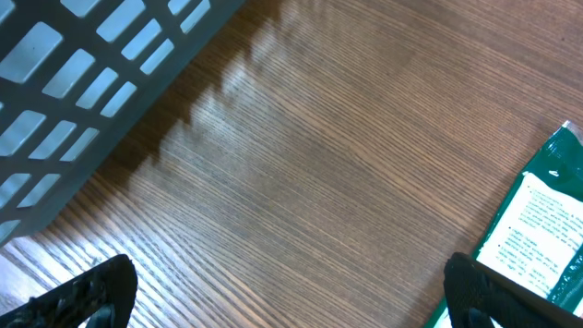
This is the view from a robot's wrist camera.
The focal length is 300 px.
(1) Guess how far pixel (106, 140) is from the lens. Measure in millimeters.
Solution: About 222 mm.
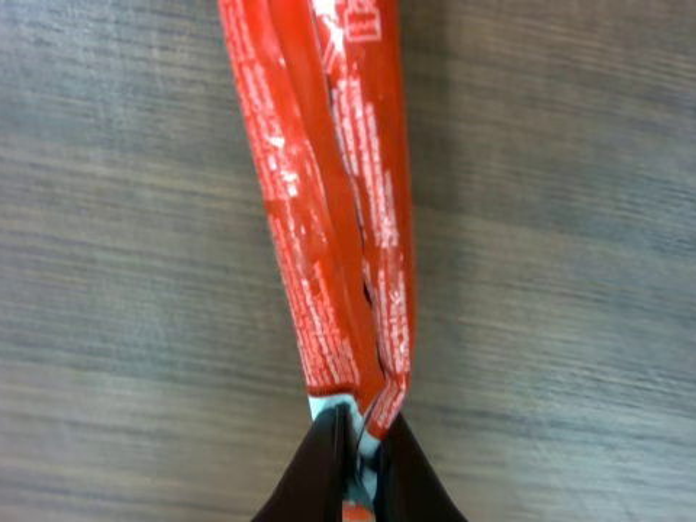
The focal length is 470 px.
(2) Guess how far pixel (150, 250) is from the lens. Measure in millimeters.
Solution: About 91 mm.
